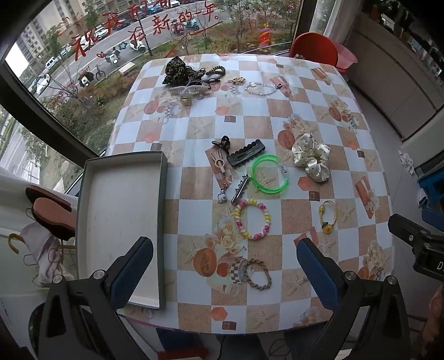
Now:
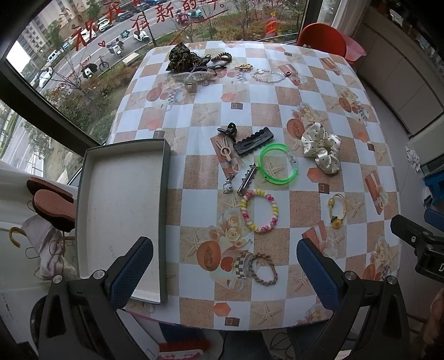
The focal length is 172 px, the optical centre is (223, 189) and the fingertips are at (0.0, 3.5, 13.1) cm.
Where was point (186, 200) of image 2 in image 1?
[183, 210]
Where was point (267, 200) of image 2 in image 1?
[259, 209]
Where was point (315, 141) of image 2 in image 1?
[305, 151]
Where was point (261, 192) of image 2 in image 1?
[253, 201]
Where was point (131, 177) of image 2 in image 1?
[130, 187]
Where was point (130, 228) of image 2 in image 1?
[129, 237]
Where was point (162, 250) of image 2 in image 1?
[160, 258]
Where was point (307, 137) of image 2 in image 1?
[297, 147]
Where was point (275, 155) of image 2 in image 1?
[267, 166]
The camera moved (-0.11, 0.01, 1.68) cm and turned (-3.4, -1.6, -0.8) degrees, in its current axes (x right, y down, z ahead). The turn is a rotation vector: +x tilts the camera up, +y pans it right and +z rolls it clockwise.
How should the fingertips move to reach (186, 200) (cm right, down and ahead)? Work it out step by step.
Same point in image 1: (183, 210)
Lens distortion: small
With the camera's turn undone = (183, 210) rotated by (3.4, 1.6, 0.8) degrees = (188, 199)
Disparity in x = 188 - 186 = 2 px, too small to triangulate
Estimated depth ≈ 29.9 cm
Right of the camera ≈ -6.6 cm
Down from the camera ≈ 2.1 cm
Offset = (right, down, depth) - fingertips = (-6.6, 2.1, 29.9) - (0.0, 3.5, 13.1) = (-6.6, -1.4, 16.8) cm
Would the fingertips close on that exact spot? no
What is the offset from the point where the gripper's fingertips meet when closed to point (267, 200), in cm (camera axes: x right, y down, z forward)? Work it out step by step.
Same point in image 1: (259, 209)
Lens distortion: small
With the camera's turn undone = (259, 209) rotated by (3.4, 1.6, 0.8) degrees = (264, 199)
Disparity in x = 264 - 267 = -3 px, too small to triangulate
Estimated depth ≈ 29.2 cm
Right of the camera ≈ 7.5 cm
Down from the camera ≈ 2.1 cm
Offset = (right, down, depth) - fingertips = (7.5, 2.1, 29.2) - (0.0, 3.5, 13.1) = (7.5, -1.4, 16.1) cm
Would the fingertips close on that exact spot? no
